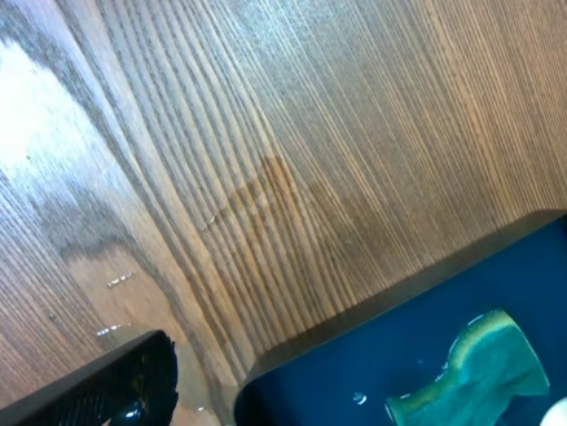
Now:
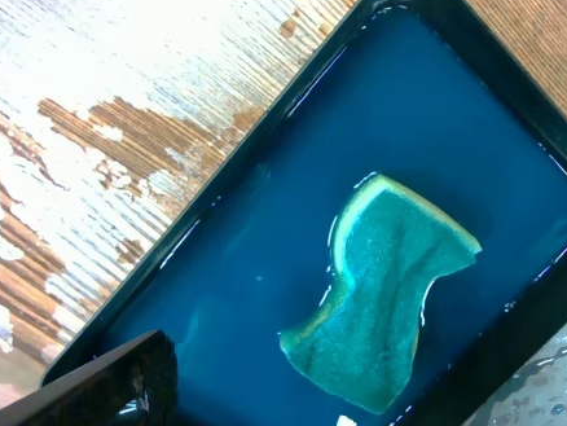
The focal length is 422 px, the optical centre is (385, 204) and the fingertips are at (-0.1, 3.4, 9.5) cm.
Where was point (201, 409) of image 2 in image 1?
out of view
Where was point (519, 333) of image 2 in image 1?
out of view
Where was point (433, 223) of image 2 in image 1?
[533, 358]
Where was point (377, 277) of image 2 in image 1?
[488, 383]
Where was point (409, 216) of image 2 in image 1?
[521, 348]
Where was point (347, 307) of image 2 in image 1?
[451, 395]
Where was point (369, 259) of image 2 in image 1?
[488, 369]
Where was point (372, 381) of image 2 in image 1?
out of view
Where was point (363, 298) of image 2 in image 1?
[472, 394]
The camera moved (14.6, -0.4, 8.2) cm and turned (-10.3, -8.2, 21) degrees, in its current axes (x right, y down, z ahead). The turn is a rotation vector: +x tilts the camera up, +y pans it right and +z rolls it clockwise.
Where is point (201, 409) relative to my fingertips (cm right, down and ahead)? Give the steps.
In image 1: out of view, so can't triangulate
Depth ≈ 25.0 cm
Right of the camera ≈ -11.0 cm
Down from the camera ≈ 12.3 cm
From the fingertips = (right, down, depth) − fingertips = (-11.0, 12.3, 25.0) − (-0.1, 3.4, 9.5) = (-10.9, 8.9, 15.5) cm
Is that point where the fingertips would close? no
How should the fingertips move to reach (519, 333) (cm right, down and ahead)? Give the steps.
In image 1: out of view, so can't triangulate
Depth ≈ 25.6 cm
Right of the camera = (x − centre x) × depth / focal length = (519 − 385) × 25.6 / 422 = 8.1 cm
Down from the camera = (y − centre y) × depth / focal length = (333 − 204) × 25.6 / 422 = 7.8 cm
From the fingertips = (right, down, depth) − fingertips = (8.1, 7.8, 25.6) − (-0.1, 3.4, 9.5) = (8.2, 4.4, 16.1) cm
Is that point where the fingertips would close? no
